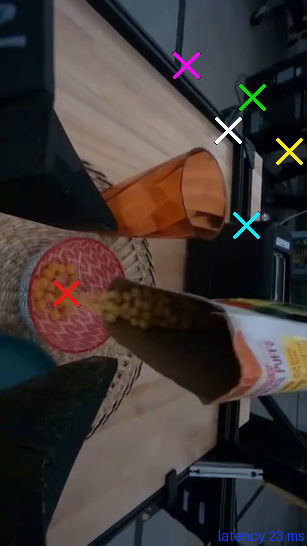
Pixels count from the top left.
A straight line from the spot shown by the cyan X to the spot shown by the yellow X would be 3.6 metres long.
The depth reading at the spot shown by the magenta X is 2.1 metres.
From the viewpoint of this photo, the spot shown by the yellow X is 3.3 metres away.
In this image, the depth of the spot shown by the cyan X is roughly 0.5 metres.
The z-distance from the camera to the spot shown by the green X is 2.8 metres.
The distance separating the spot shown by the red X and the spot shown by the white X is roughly 0.6 metres.
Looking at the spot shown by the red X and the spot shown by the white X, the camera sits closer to the spot shown by the red X.
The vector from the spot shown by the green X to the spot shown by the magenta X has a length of 1.1 metres.
